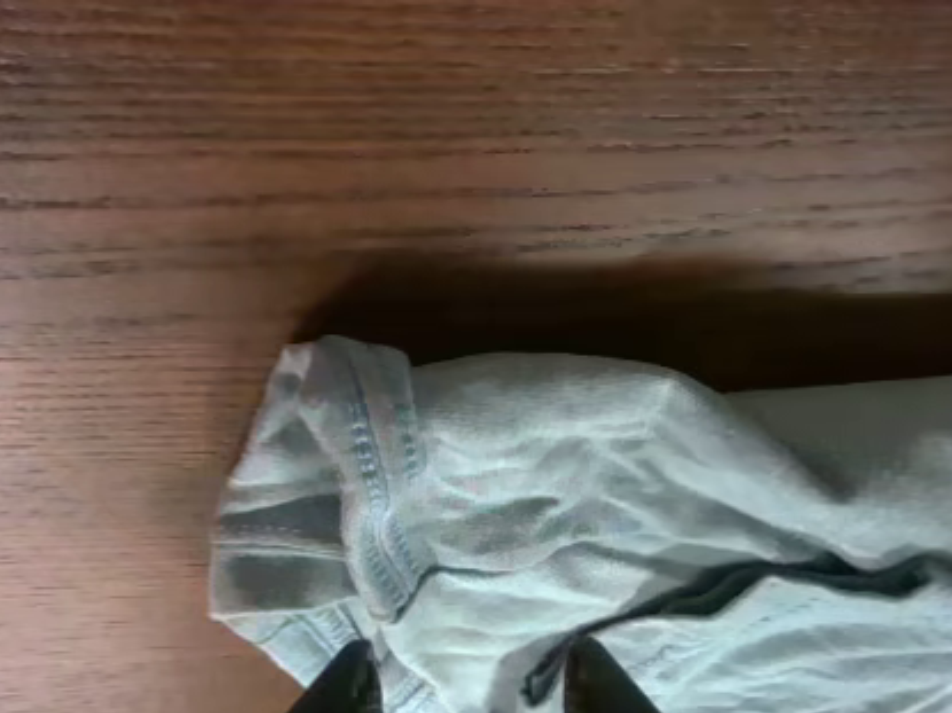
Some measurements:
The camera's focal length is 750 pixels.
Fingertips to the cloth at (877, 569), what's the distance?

Roughly 100 millimetres.

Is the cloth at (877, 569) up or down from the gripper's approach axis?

Down.

